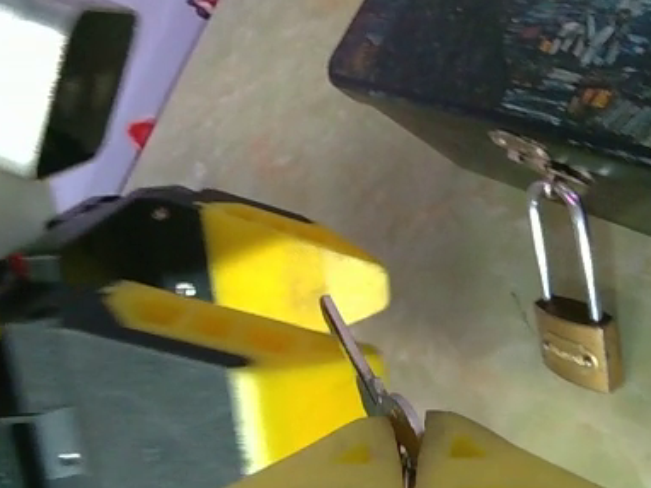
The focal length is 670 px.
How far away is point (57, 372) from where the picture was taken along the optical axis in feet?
0.450

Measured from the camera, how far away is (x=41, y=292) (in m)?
0.166

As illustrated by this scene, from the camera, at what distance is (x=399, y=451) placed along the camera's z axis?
82mm

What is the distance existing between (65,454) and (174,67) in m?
0.716

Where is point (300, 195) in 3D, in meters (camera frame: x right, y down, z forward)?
(-0.015, -0.032, 0.432)

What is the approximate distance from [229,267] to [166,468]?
86 mm

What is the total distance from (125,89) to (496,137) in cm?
66.2

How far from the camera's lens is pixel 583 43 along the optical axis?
6.81 inches

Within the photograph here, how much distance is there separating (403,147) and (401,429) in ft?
0.953

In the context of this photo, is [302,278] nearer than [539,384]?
Yes

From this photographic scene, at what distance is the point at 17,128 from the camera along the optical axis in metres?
0.152

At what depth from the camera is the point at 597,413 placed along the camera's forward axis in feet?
0.731

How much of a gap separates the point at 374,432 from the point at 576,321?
0.484 ft

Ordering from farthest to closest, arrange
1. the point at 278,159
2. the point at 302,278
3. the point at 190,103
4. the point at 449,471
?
the point at 190,103 → the point at 278,159 → the point at 302,278 → the point at 449,471

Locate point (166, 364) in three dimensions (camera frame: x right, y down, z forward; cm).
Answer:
(-3.0, 2.2, 13.1)

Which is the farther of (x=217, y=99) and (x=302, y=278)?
(x=217, y=99)

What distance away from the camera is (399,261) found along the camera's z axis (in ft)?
1.089

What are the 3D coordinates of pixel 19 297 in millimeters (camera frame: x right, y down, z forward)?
(-71, 12, 164)

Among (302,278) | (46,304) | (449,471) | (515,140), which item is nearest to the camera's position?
(449,471)

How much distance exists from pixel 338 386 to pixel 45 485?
0.216 ft

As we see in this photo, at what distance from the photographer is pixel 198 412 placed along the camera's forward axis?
0.133 m

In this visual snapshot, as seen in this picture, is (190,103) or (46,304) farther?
(190,103)

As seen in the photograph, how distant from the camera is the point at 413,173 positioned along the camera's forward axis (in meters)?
0.350
